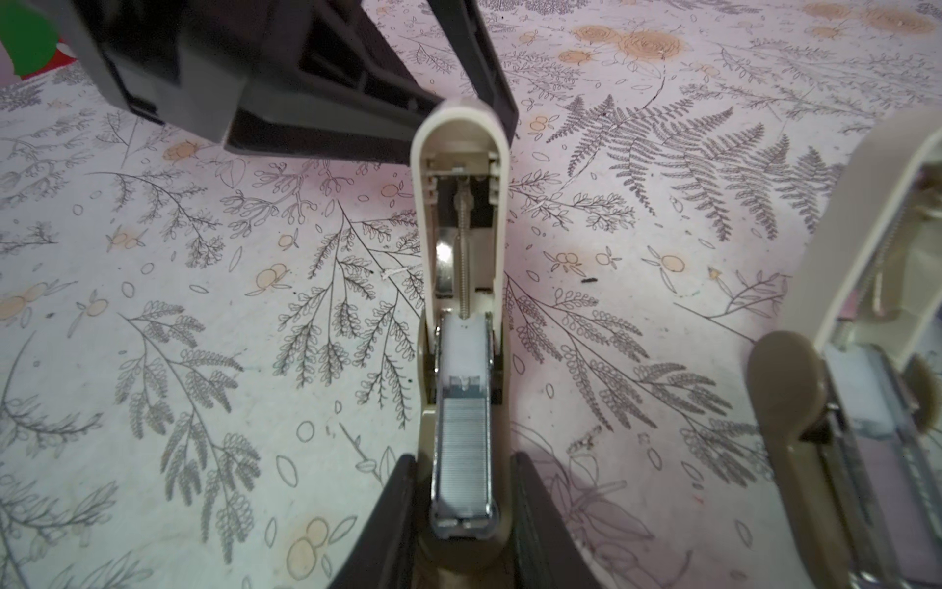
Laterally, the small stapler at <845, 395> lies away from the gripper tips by 4.0 inches right.
